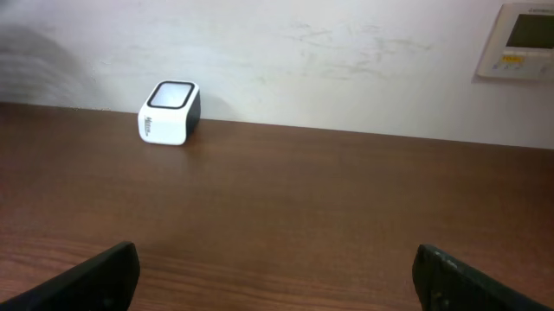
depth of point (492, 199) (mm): 426
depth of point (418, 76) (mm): 556
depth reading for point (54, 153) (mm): 479
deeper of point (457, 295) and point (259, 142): point (259, 142)
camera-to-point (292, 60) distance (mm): 568
